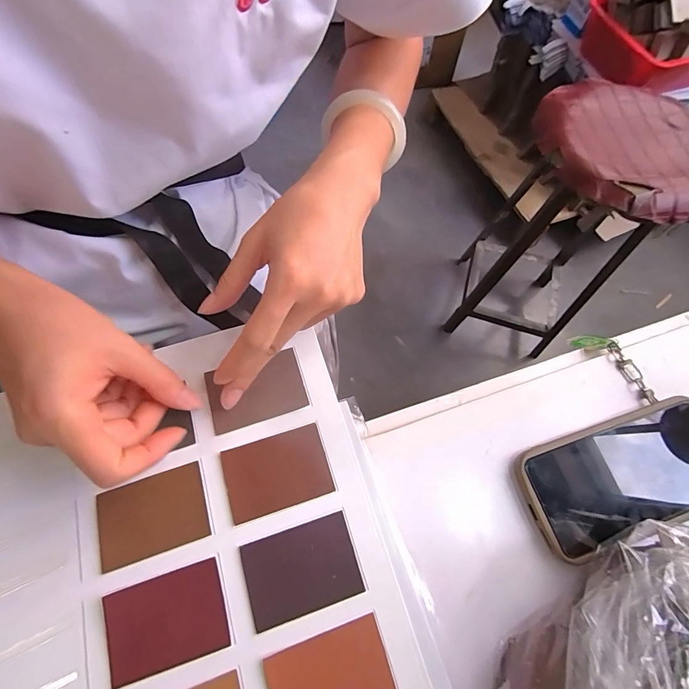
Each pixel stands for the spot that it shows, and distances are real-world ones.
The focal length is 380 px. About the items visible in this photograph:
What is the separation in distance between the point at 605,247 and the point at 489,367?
577 millimetres

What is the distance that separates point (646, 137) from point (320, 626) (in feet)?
2.974

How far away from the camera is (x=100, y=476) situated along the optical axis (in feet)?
0.644

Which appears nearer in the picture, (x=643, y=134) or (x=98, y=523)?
(x=98, y=523)

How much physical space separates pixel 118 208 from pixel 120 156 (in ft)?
0.133

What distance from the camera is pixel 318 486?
0.834 feet

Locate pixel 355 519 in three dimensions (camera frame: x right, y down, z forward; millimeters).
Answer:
(7, 115, 248)

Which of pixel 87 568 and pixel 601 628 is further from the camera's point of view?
pixel 87 568

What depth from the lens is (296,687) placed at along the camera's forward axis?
0.703 feet

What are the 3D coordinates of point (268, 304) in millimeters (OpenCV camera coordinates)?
(-44, -23, 219)

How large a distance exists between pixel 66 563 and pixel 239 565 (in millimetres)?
108

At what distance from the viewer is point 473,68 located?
1590mm

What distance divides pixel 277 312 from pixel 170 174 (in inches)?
4.72

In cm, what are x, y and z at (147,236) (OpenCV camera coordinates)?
(-14.5, -8.0, 27.8)

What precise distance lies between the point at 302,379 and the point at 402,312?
0.986 m

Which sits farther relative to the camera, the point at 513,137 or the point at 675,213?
the point at 513,137

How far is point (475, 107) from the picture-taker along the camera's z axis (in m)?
1.409

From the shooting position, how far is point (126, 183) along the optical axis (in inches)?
9.33

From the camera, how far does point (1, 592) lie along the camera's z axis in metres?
0.228

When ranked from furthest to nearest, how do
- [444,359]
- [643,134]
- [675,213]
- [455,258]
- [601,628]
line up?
1. [455,258]
2. [444,359]
3. [643,134]
4. [675,213]
5. [601,628]

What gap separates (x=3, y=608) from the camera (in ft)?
0.744

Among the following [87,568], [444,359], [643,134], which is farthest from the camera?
[444,359]

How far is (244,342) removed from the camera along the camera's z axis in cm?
22.2
